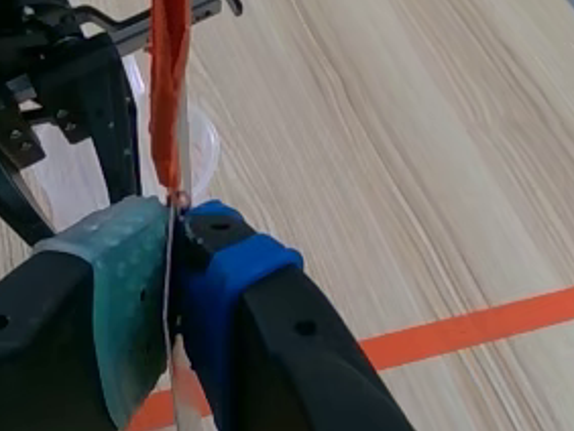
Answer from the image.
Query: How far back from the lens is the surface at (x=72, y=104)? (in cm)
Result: 27.2 cm.
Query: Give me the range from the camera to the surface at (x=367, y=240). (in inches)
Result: 19.5 in.
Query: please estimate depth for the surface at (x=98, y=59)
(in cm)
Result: 26.3 cm.
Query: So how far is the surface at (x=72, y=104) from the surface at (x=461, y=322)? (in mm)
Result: 279 mm.
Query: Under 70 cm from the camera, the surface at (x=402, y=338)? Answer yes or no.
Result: Yes.
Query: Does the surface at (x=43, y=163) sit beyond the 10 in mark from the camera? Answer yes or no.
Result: Yes.
